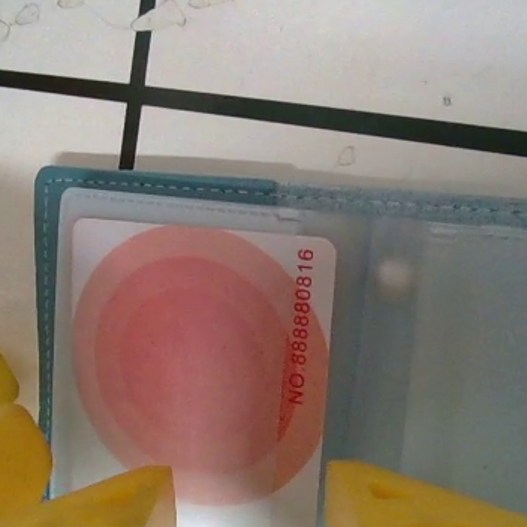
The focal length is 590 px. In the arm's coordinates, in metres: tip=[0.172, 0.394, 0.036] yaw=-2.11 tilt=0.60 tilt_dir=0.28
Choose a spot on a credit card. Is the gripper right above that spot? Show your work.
Credit card: at (190, 363)
Where the gripper would land: (280, 468)
Gap right in the image: about -0.017 m
Gap up in the image: about 0.018 m
Image right, in the arm's axes = (cos(yaw), sin(yaw)) = (cos(-2.11), sin(-2.11)) = (-0.513, -0.858)
Image up, in the arm's axes = (-sin(yaw), cos(yaw)) = (0.858, -0.513)
Move = gap right * image right + gap up * image up = -0.017 * (-0.513, -0.858) + 0.018 * (0.858, -0.513) = (0.024, 0.005) m
Target = tip + move = (0.172, 0.394) + (0.024, 0.005) = (0.196, 0.399) m
Length of the move = sqrt(0.024^2 + 0.005^2) = 0.025 m
Lined up (within 0.02 m)? 0.025 >= 0.02, so no
